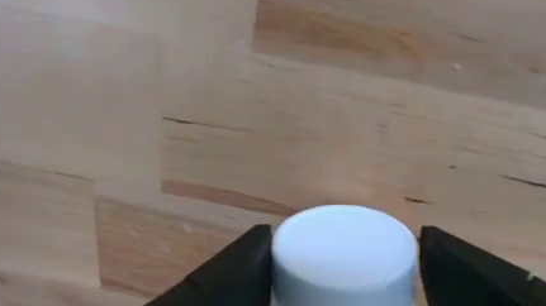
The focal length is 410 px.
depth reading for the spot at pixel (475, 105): 10.2cm
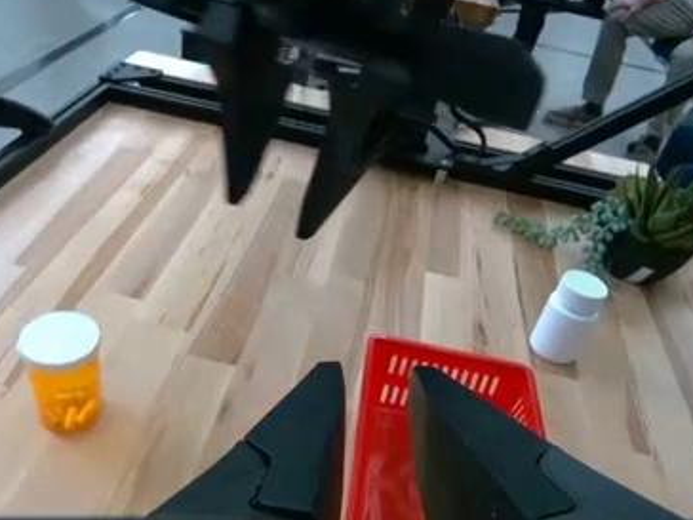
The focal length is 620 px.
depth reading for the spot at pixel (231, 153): 28.9cm
